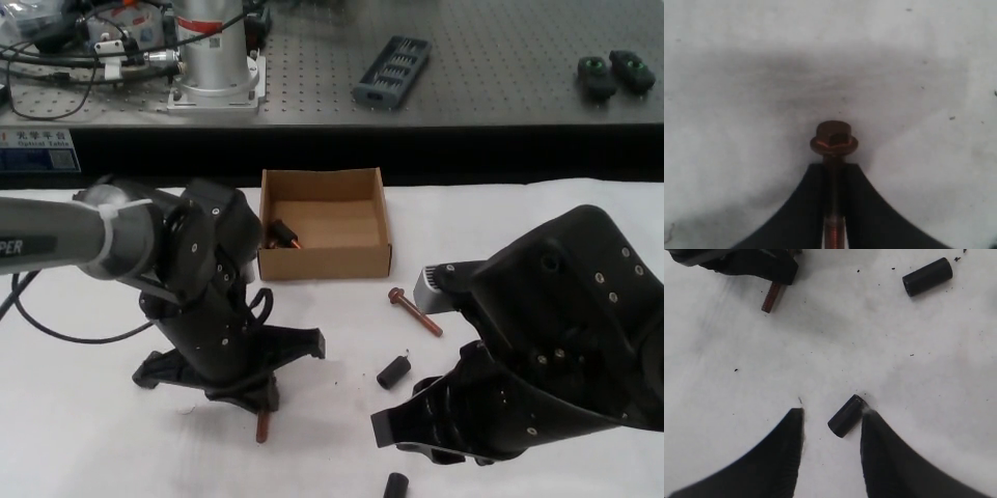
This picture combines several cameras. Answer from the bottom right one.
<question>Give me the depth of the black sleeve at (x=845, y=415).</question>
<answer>203 mm.</answer>
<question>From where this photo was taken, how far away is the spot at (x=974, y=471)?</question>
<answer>182 mm.</answer>
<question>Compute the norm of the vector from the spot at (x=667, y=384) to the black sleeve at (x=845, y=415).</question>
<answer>209 mm.</answer>
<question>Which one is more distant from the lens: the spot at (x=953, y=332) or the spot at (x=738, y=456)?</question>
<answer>The spot at (x=738, y=456).</answer>
